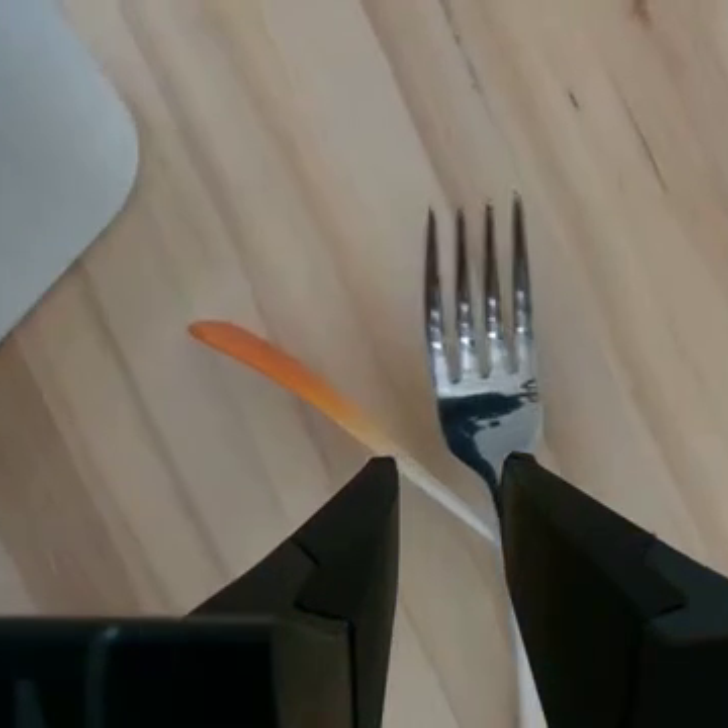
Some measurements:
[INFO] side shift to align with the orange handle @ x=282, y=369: left: 40mm
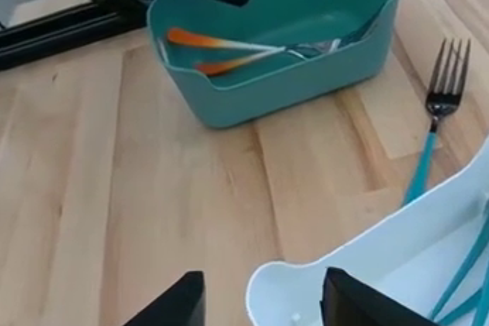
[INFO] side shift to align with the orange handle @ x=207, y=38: left: 30mm
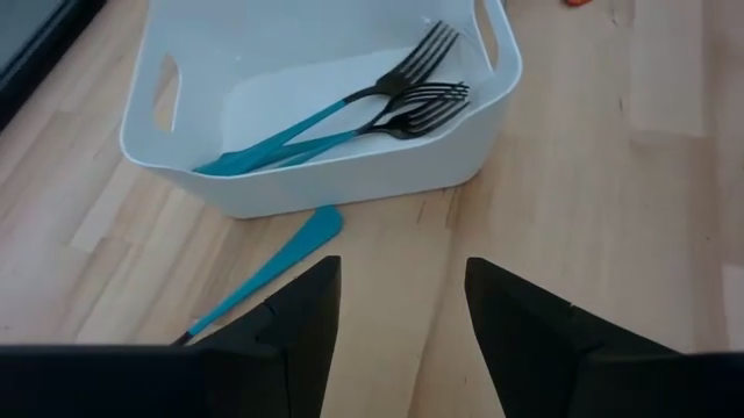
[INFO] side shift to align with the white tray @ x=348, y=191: left: 26mm
